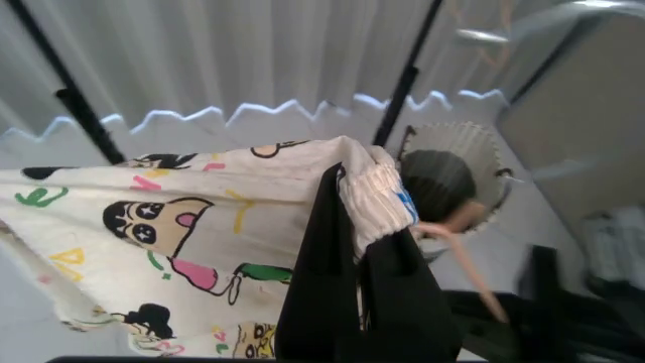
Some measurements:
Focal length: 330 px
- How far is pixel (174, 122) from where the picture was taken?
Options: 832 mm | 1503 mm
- 1503 mm
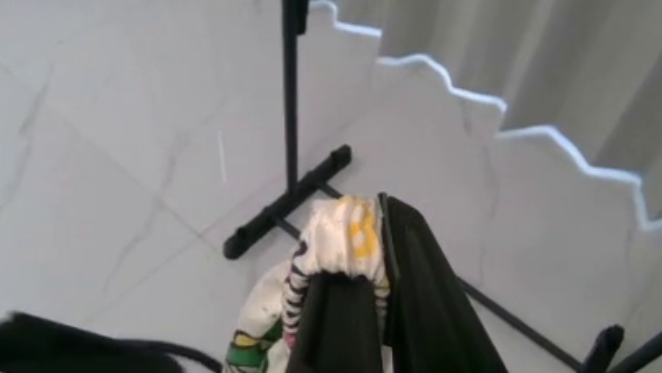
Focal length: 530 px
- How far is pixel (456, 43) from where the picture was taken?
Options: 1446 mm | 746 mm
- 1446 mm
